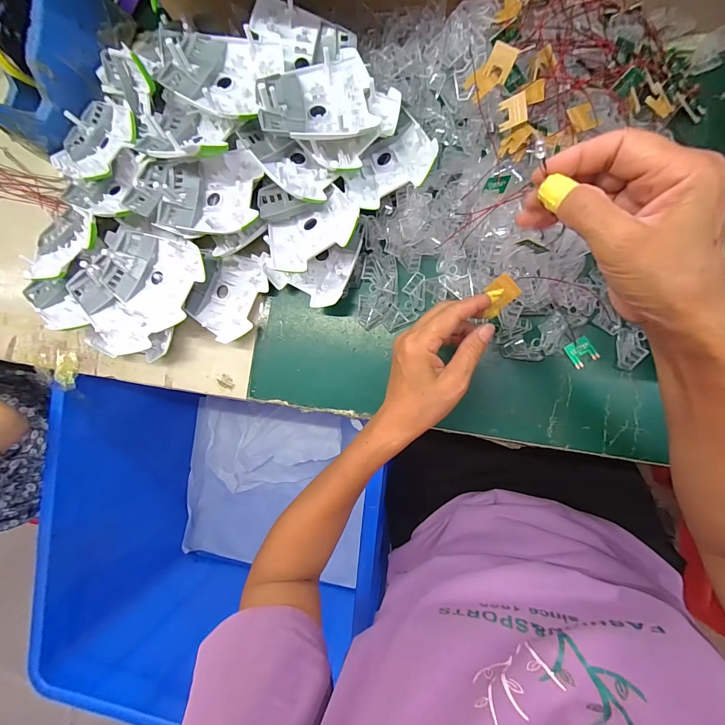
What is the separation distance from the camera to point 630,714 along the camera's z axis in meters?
0.189

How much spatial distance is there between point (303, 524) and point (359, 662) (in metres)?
0.112

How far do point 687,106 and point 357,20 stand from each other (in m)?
0.336

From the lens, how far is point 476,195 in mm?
334

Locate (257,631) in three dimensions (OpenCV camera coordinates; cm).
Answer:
(-8.3, 21.3, 27.7)

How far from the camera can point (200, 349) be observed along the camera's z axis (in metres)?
0.424

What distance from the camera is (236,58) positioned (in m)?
0.351

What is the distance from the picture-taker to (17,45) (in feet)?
1.240

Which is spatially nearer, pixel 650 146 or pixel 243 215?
pixel 650 146

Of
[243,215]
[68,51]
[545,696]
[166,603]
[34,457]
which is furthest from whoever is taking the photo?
[166,603]

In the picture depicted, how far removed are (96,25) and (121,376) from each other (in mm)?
409

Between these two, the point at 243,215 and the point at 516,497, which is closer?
the point at 243,215

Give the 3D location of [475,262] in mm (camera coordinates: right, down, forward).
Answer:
(111, -98, 344)

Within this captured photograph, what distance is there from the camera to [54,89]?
39.6 centimetres

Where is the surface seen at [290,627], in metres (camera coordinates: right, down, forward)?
(-0.057, 0.212, 0.280)

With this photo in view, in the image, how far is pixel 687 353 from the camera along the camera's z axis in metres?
0.199

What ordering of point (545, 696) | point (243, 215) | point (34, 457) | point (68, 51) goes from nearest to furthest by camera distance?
point (545, 696) < point (243, 215) < point (68, 51) < point (34, 457)

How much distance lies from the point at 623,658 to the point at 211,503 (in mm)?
818

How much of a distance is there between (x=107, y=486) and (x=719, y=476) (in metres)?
0.789

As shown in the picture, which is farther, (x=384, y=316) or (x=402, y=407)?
(x=384, y=316)

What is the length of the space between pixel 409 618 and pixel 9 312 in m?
0.611

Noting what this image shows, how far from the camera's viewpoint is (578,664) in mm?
217

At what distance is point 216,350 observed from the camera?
42.0cm
